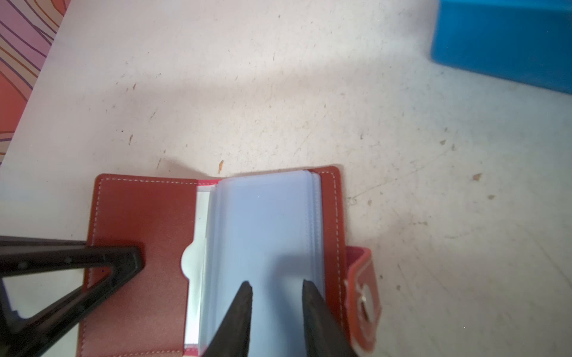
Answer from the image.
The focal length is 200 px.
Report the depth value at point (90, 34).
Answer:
Approximately 31.2 centimeters
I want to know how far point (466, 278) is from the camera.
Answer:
Approximately 8.5 centimeters
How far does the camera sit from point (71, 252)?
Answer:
Approximately 10.4 centimeters
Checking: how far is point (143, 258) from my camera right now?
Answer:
Approximately 12.7 centimeters
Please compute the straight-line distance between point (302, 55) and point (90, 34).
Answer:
Approximately 37.2 centimeters
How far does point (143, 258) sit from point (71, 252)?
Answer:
Approximately 3.4 centimeters
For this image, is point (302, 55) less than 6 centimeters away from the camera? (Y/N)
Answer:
N
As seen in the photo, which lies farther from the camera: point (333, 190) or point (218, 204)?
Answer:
Point (218, 204)
